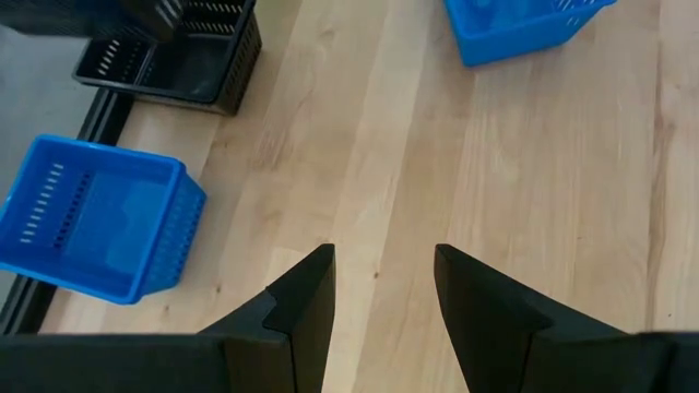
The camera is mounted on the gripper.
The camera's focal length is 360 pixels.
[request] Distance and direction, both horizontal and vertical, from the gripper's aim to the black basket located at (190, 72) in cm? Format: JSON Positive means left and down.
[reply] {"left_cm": 18.1, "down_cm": -5.5}
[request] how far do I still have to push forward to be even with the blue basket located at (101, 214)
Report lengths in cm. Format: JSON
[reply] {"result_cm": 21.8}
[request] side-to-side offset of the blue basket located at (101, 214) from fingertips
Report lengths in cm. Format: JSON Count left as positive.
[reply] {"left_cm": 25.6}
